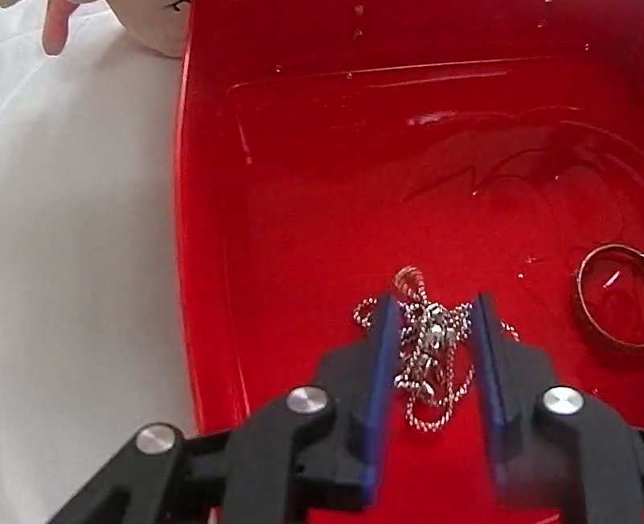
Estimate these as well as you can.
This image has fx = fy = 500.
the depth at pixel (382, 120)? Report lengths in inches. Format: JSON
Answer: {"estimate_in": 9.1}
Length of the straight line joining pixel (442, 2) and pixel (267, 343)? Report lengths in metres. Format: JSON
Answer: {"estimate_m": 0.173}
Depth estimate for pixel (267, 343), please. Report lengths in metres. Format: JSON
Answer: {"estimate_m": 0.185}
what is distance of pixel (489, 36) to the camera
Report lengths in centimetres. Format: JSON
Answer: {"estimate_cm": 23.0}
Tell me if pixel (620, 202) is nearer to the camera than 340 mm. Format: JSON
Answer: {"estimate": true}
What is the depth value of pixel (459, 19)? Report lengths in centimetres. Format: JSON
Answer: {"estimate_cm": 21.8}
